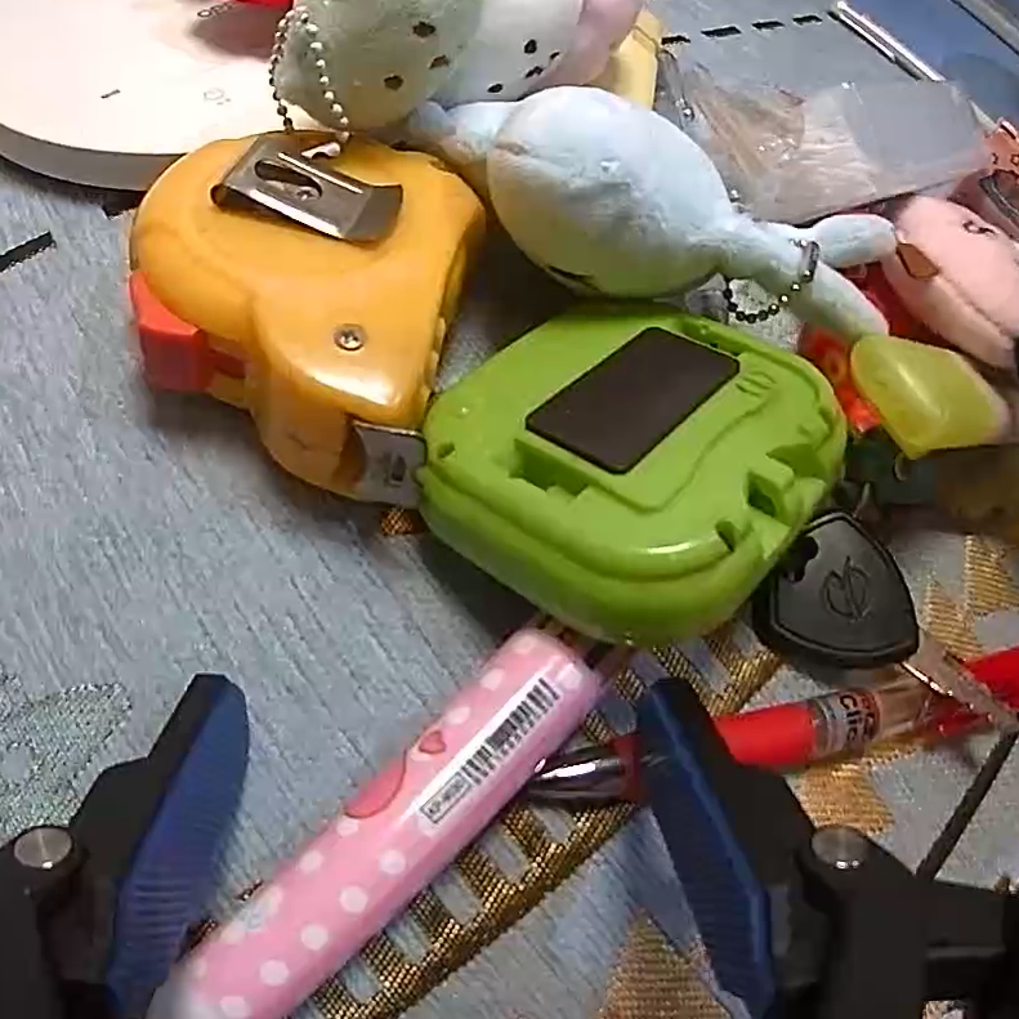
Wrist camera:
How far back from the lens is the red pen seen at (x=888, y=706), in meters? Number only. 0.131
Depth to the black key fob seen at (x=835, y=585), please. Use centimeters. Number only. 13.6
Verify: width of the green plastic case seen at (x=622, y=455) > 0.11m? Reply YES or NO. NO
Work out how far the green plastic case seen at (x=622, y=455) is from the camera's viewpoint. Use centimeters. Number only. 11.5
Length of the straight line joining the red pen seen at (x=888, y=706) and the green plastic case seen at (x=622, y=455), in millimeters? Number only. 77
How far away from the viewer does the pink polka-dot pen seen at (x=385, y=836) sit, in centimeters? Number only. 10.0
